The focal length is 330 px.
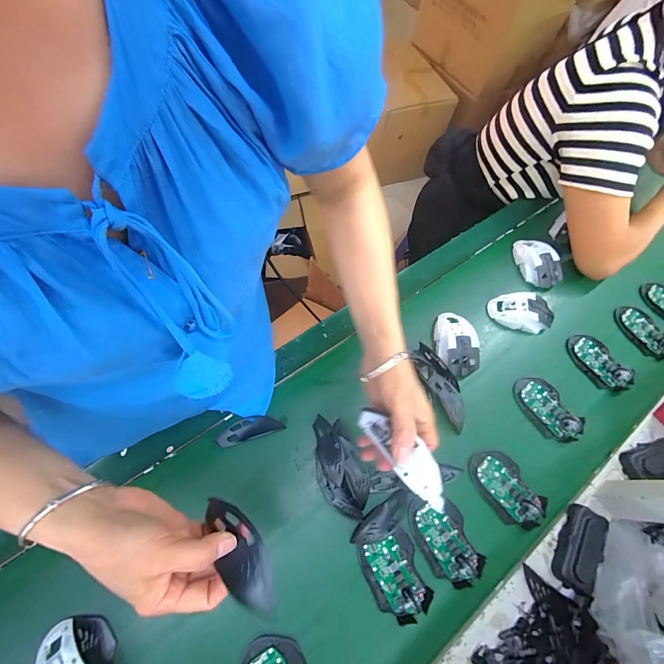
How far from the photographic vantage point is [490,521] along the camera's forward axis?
1.544ft

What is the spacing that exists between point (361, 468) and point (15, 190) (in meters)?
0.447

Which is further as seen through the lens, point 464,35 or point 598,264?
point 464,35

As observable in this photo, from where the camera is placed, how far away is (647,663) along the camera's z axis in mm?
326

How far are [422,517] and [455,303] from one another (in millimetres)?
367

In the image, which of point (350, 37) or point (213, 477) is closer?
point (350, 37)

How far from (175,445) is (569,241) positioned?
31.60 inches

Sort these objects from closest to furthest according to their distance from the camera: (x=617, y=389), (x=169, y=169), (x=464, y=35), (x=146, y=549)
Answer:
1. (x=169, y=169)
2. (x=146, y=549)
3. (x=617, y=389)
4. (x=464, y=35)

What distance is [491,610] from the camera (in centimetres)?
43.0

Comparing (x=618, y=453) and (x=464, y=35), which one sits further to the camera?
(x=464, y=35)

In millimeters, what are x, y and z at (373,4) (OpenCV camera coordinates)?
(26, -202, 203)

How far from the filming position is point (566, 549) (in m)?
0.453

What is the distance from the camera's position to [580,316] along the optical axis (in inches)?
24.60

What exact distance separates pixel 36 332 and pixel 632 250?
2.728 ft

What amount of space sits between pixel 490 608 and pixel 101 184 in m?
0.601

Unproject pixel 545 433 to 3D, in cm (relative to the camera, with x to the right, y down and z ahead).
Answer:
(34.3, 16.3, 52.9)

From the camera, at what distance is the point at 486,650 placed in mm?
408

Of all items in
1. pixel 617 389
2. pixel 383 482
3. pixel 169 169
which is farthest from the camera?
pixel 617 389

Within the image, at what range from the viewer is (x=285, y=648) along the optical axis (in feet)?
1.278

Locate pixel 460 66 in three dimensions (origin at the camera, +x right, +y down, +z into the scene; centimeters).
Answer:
(55.6, -114.7, 142.3)

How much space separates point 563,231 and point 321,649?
825 millimetres

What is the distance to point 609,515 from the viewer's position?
0.482m

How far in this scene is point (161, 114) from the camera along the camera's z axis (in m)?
0.165
